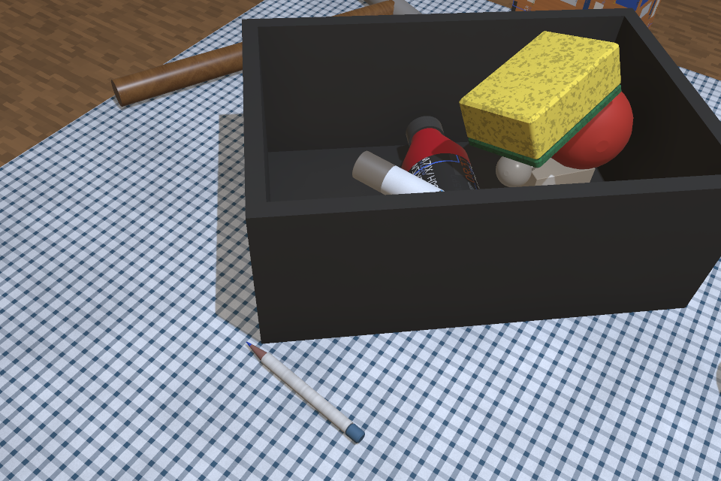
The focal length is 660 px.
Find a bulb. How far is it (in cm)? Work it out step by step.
Position in the image: (513, 172)
Opposite edges: (495, 168), (528, 179)
Size in the image = √((528 - 495)² + (179 - 168)²) = 35 px
True size ≈ 2.4 cm
Depth = focal length × true size / size in the image = 660 × 2.4 / 35 = 45.3 cm
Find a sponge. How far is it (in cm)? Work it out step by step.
Position in the image: (541, 97)
Opposite edges: (481, 148), (611, 42)
Size in the image = √((611 - 481)² + (148 - 42)²) = 168 px
True size ≈ 10.5 cm
Depth = focal length × true size / size in the image = 660 × 10.5 / 168 = 41.2 cm
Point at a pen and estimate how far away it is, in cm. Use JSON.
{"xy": [309, 394], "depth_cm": 40.5}
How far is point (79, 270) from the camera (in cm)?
47.2
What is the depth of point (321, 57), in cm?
49.9
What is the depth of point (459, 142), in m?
0.580
